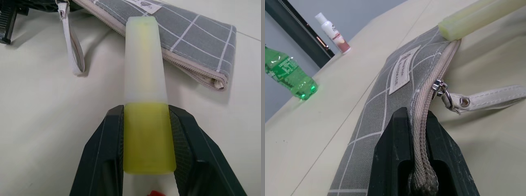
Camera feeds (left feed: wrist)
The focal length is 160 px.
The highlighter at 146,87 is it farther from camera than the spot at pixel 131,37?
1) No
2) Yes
1
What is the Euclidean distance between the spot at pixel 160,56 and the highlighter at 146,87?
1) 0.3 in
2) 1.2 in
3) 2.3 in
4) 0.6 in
2
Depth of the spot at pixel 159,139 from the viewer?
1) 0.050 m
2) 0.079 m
2
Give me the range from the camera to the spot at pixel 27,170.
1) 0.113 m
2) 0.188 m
1
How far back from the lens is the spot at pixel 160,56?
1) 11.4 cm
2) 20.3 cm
1
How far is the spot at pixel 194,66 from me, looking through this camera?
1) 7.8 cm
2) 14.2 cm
2
